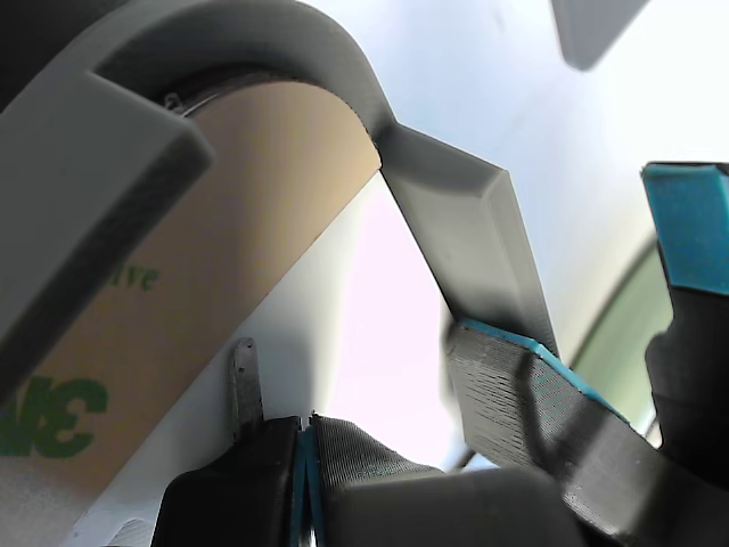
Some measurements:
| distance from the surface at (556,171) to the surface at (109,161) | 33.5 cm |
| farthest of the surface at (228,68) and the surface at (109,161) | the surface at (228,68) |
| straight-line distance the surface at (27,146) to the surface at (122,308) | 2.4 cm |
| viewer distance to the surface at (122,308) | 8.8 cm |
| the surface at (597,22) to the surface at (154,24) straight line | 30.8 cm |
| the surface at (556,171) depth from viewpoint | 37.9 cm |
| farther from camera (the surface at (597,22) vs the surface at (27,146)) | the surface at (597,22) |
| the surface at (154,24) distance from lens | 8.2 cm |
